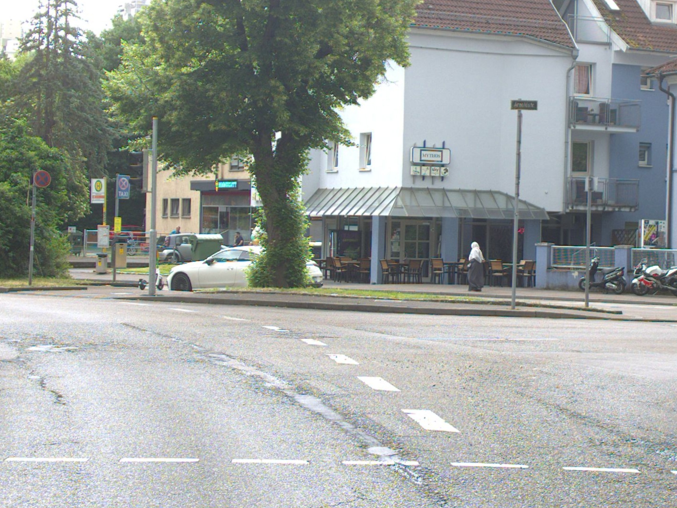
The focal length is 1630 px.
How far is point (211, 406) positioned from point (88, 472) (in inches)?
152

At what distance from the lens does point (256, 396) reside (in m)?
14.7

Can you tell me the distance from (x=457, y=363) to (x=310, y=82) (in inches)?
761

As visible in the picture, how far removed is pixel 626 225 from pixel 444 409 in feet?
156

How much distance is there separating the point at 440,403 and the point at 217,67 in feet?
82.5

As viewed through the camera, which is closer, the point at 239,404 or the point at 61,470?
the point at 61,470

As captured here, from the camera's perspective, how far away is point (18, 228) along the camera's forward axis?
143 feet

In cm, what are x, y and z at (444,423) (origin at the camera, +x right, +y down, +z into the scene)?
(83, 132, 1284)

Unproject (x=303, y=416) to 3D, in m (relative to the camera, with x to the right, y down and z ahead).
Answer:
(-0.28, 1.30, 13.18)

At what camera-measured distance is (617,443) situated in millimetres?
12085

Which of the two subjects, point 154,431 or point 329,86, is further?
point 329,86

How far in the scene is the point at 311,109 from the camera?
38.5 metres

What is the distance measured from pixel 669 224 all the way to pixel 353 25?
21.5 m

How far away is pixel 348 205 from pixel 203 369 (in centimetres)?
4265

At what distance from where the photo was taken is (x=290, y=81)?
119 feet

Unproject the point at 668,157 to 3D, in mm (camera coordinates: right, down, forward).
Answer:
(12391, -3577, 61049)

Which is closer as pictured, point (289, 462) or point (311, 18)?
point (289, 462)

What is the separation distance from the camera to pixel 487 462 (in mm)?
10815

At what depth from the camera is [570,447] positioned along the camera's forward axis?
1173 cm

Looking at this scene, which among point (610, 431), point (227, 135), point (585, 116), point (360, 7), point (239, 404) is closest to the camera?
point (610, 431)

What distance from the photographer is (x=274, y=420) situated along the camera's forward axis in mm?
12781

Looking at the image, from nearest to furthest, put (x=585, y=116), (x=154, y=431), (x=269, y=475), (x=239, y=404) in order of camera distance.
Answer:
(x=269, y=475) → (x=154, y=431) → (x=239, y=404) → (x=585, y=116)

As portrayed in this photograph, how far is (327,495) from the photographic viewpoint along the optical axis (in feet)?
30.4
